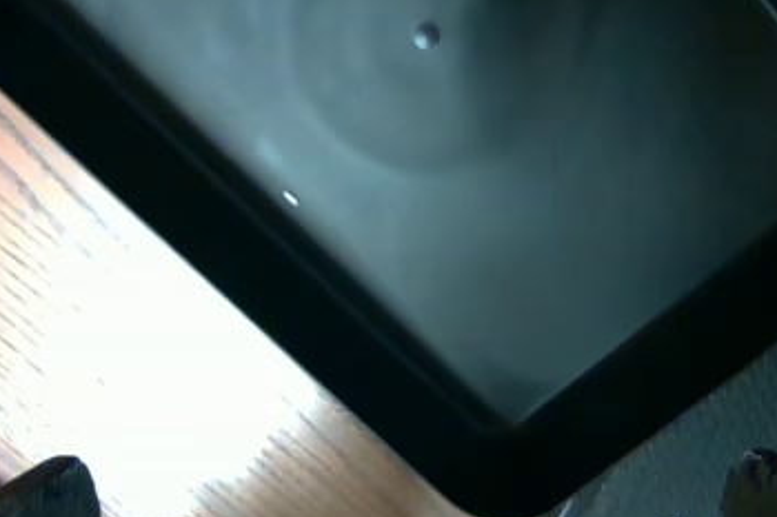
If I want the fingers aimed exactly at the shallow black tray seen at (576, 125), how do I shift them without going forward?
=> 0.054 meters to the right, 0.001 meters up
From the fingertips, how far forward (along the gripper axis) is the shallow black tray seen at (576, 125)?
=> 0.156 meters
